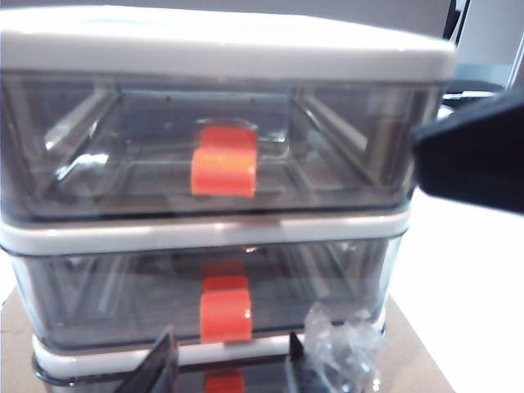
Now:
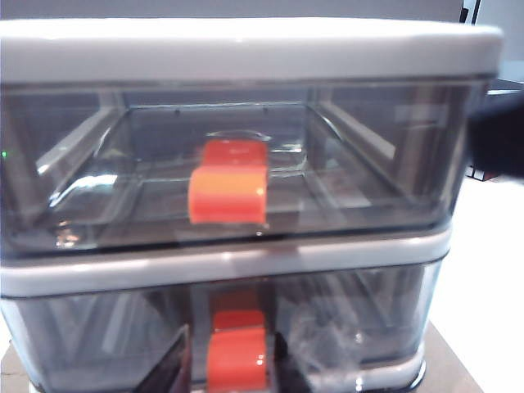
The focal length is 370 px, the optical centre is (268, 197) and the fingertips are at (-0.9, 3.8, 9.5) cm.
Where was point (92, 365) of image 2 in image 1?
[91, 323]
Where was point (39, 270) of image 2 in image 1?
[45, 229]
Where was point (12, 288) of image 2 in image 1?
[21, 245]
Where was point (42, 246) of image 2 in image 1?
[49, 211]
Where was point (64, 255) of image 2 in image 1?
[69, 220]
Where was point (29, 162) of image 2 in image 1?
[33, 138]
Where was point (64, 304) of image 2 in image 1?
[66, 265]
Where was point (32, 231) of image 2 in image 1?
[38, 196]
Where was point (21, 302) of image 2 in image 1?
[29, 260]
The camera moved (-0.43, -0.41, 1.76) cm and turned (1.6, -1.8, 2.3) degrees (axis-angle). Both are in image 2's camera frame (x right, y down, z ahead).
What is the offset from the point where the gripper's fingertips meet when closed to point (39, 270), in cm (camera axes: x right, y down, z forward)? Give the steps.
Match in image 1: (45, 229)
Lens distortion: small
Corrected for the turn = (45, 229) rotated by (-1.6, 1.8, -2.3) degrees = (62, 247)
Parallax in x = 62 - 39 = 23 px
Pixels from centre = 62 - 268 = -206 px
Depth = (focal length * move right - pixels from centre * move ahead) / parallax = (370 * (-0.43) - (-206) * 1.76) / 23 = (-159.1 - (-362.56)) / 23 = 203.46 / 23 = 8.8 cm
Right of the camera = (x - centre x) * depth / focal length = (39 - 268) * 8.8 / 370 = -5.4 cm
Down from the camera = (y - centre y) * depth / focal length = (270 - 197) * 8.8 / 370 = 1.7 cm
From the fingertips = (right, down, depth) - fingertips = (-5.4, 1.7, 8.8) - (-0.9, 3.8, 9.5) = (-4.5, -2.1, -0.7) cm
Between the fingers? no
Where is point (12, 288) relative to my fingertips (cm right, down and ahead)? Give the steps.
Match in image 1: (21, 245)
Lens distortion: small
Corrected for the turn = (21, 245) rotated by (-1.6, 1.8, -2.3) degrees = (39, 264)
Parallax in x = 39 - 12 = 27 px
Pixels from centre = 39 - 268 = -229 px
Depth = (focal length * move right - pixels from centre * move ahead) / parallax = (370 * (-0.43) - (-229) * 1.76) / 27 = (-159.1 - (-403.04)) / 27 = 243.94 / 27 = 9.0 cm
Right of the camera = (x - centre x) * depth / focal length = (12 - 268) * 9.0 / 370 = -6.2 cm
Down from the camera = (y - centre y) * depth / focal length = (288 - 197) * 9.0 / 370 = 2.2 cm
From the fingertips = (right, down, depth) - fingertips = (-6.2, 2.2, 9.0) - (-0.9, 3.8, 9.5) = (-5.3, -1.6, -0.5) cm
Between the fingers? no
